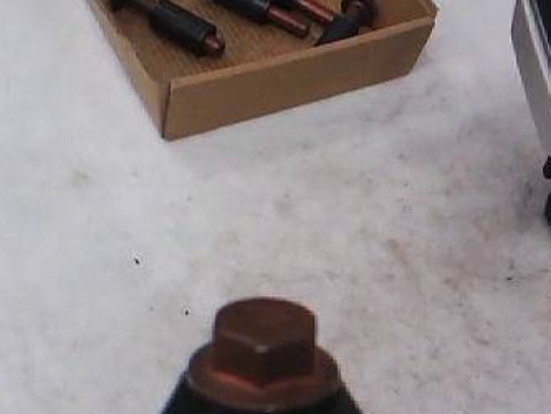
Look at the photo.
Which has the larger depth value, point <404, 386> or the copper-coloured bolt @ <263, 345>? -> Point <404, 386>.
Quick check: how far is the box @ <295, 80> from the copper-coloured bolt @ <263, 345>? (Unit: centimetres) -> 32.0cm.
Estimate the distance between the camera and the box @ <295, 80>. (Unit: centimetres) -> 41.0cm.
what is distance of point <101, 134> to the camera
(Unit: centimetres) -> 39.8cm.
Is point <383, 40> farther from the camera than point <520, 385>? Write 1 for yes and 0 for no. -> 1
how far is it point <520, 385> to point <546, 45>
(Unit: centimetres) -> 14.9cm.
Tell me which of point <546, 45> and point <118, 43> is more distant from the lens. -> Point <118, 43>.
